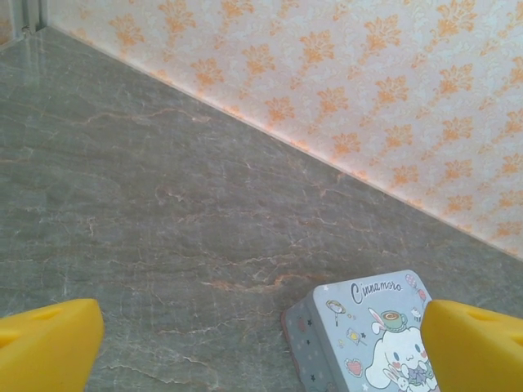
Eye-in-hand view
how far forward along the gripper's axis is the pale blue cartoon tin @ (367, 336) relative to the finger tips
Projected onto the approach axis, the distance from the fingertips to the pale blue cartoon tin @ (367, 336) comes to 16 cm.
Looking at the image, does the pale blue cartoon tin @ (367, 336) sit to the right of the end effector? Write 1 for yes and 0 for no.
1
